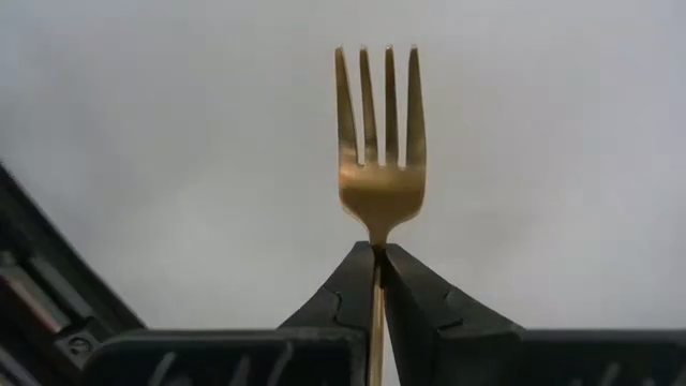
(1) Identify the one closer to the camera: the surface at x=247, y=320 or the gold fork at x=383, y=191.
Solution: The gold fork at x=383, y=191
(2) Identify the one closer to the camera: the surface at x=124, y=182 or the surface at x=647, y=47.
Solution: The surface at x=647, y=47
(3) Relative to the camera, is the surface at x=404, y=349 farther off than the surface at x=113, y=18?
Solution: No
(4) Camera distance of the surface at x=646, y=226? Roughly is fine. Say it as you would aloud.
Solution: Fourteen centimetres
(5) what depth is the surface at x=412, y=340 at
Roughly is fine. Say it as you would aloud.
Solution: Seven centimetres
